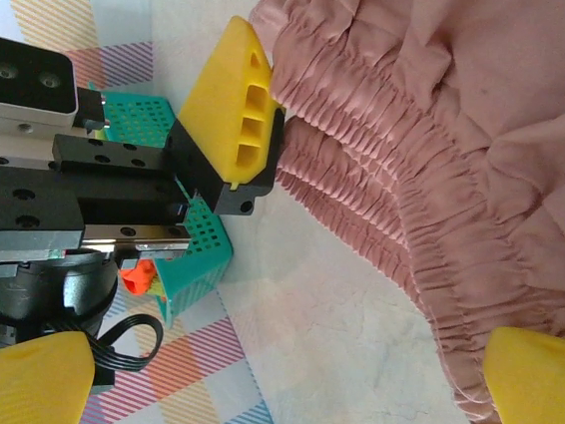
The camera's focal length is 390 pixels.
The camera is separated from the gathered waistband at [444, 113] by 0.13 m.
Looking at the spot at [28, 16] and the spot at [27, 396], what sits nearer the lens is the spot at [27, 396].
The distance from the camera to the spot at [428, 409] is 0.25 m.
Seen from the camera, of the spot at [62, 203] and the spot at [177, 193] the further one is the spot at [177, 193].
